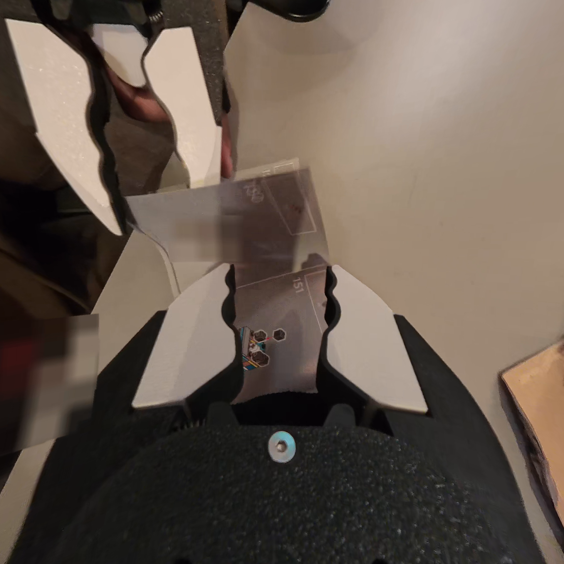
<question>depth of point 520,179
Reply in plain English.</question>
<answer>I'd say 21.8 centimetres.</answer>
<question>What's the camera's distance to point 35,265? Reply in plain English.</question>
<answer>Estimated at 25.2 centimetres.</answer>
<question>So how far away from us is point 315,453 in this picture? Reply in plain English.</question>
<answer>4.9 centimetres, roughly.</answer>
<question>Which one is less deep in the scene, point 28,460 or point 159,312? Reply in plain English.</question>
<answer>That would be point 159,312.</answer>
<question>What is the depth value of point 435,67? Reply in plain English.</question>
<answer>21.9 centimetres or so.</answer>
